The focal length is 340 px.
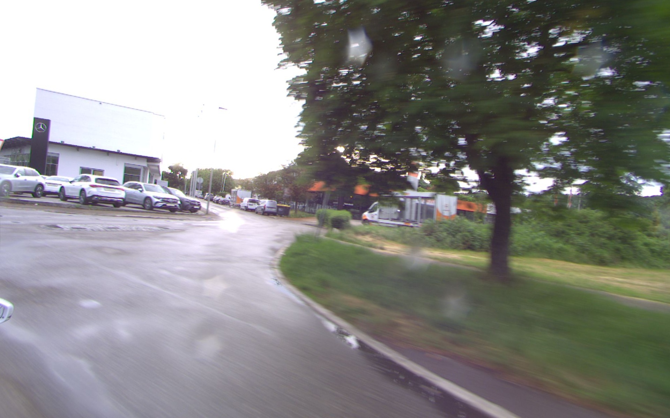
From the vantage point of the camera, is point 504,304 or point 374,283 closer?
point 504,304

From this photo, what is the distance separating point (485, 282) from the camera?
26.4 feet

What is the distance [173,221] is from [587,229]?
28.5 m

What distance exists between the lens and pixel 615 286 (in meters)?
12.9

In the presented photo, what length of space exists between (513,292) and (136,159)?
4866cm

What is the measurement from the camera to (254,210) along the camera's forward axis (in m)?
48.4

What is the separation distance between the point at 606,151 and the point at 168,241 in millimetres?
11060

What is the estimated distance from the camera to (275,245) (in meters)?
12.6

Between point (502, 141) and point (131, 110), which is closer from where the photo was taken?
point (502, 141)

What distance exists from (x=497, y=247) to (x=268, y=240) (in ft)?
28.8

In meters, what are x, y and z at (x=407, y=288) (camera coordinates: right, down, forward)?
(1.40, 1.35, 6.84)

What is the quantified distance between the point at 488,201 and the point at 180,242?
9.23 meters

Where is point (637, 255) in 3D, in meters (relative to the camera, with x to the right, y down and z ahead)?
(21.78, 2.56, 24.92)

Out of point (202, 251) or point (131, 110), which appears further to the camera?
point (131, 110)

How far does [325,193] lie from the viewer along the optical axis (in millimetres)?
9586

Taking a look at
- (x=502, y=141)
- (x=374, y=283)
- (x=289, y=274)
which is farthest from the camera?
(x=289, y=274)

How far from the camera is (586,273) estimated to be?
16.9 m

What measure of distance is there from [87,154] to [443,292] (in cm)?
4970

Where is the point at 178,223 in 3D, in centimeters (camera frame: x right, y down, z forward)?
(-844, 25, 1836)

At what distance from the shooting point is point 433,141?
456cm

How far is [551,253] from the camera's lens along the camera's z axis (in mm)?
21509

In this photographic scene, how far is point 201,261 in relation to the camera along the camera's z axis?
8.18 meters

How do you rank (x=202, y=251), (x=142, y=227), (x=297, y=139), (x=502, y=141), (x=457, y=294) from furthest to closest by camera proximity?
(x=142, y=227) > (x=202, y=251) > (x=297, y=139) > (x=457, y=294) > (x=502, y=141)
